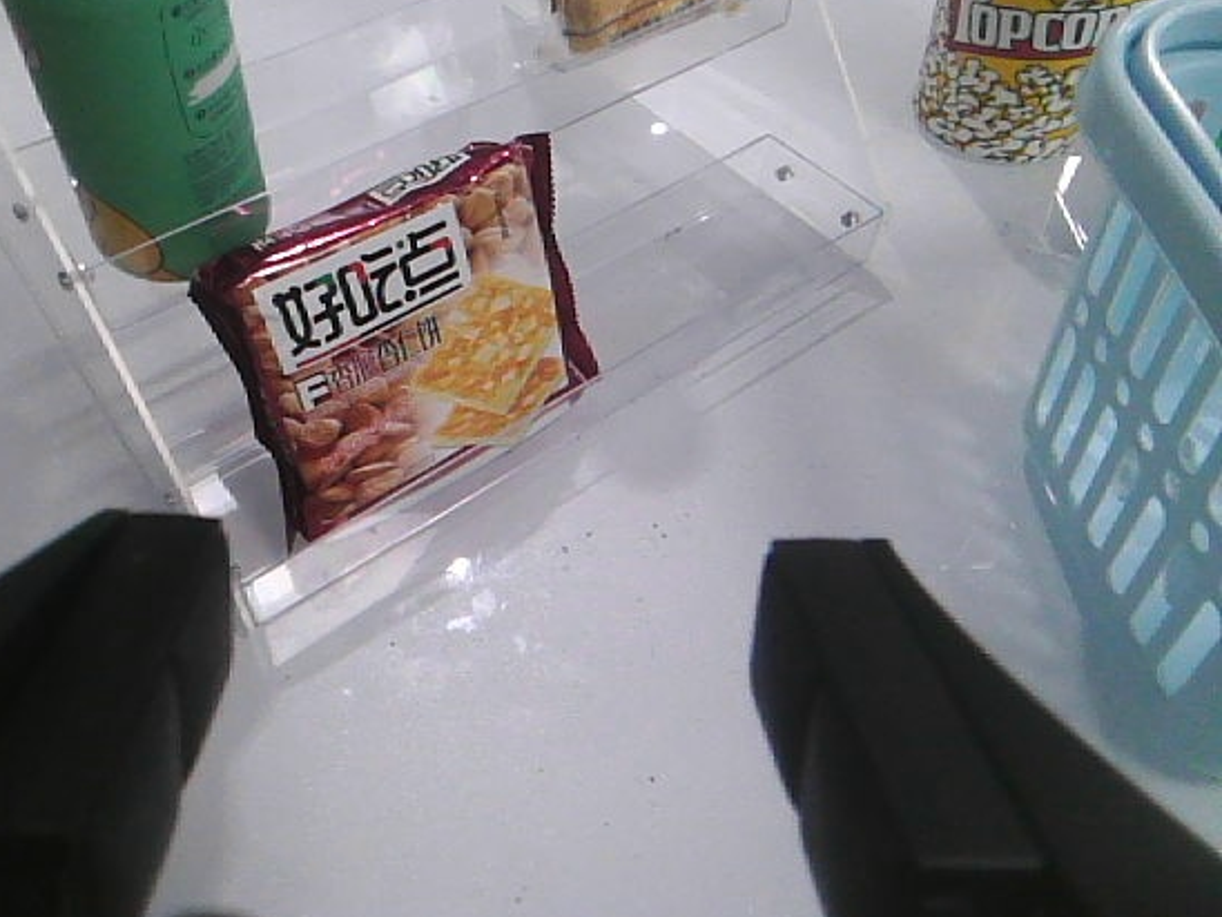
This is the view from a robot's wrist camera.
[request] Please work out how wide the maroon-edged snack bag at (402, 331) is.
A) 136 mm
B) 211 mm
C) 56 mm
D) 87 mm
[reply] A
